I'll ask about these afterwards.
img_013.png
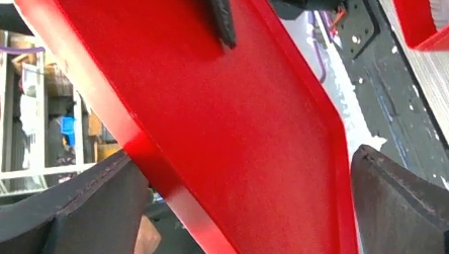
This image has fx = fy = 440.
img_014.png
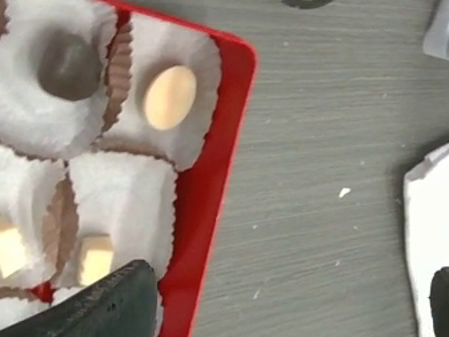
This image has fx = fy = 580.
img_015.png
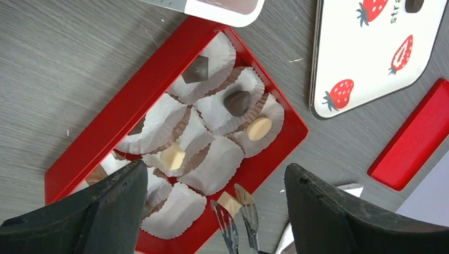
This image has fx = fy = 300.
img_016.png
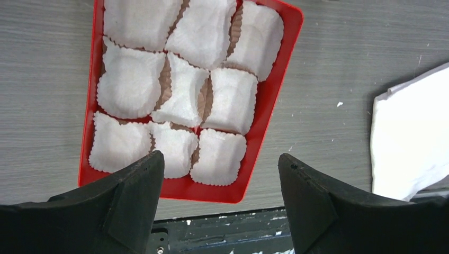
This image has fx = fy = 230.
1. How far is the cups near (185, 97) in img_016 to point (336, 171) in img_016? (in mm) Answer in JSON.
{"value_mm": 308}
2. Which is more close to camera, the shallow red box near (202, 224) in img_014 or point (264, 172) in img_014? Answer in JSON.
{"value": "shallow red box near (202, 224) in img_014"}
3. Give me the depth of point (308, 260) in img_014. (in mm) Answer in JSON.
{"value_mm": 457}
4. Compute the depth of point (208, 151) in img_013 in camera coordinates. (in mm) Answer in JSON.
{"value_mm": 168}
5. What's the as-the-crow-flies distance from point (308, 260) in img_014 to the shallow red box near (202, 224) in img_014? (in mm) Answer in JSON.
{"value_mm": 144}
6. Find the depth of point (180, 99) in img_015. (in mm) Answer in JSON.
{"value_mm": 328}
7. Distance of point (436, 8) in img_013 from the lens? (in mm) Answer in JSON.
{"value_mm": 399}
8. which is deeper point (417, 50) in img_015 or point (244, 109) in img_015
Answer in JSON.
{"value": "point (417, 50) in img_015"}
